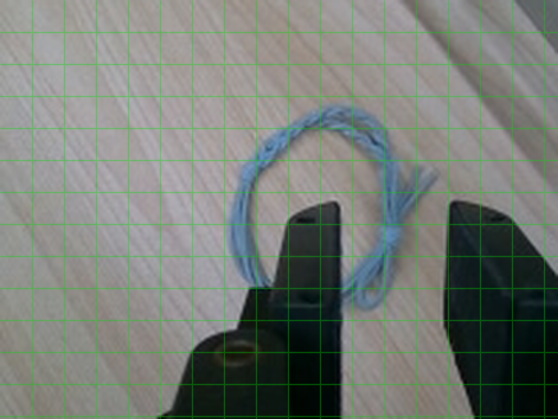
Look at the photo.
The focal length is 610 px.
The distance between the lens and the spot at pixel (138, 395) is 187 mm.
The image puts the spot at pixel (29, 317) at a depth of 196 mm.
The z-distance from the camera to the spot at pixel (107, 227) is 194 mm.
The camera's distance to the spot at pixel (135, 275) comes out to 190 mm.
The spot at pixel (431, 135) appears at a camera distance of 175 mm.
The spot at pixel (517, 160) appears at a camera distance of 170 mm.
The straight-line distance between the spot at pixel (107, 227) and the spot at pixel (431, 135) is 103 mm.
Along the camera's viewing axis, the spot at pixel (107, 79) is 198 mm out.
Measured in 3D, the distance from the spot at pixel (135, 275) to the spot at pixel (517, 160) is 119 mm.
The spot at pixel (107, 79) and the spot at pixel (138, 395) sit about 98 mm from each other.
